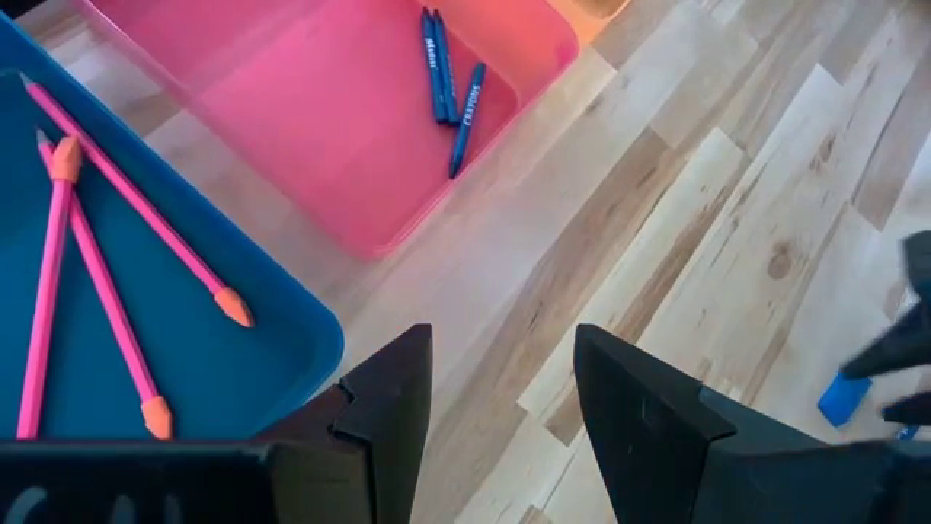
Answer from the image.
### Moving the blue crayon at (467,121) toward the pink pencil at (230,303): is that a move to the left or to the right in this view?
Left.

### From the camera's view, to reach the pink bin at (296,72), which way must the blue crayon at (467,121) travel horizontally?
Left.

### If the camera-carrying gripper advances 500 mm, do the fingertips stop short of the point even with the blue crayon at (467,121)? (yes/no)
No.

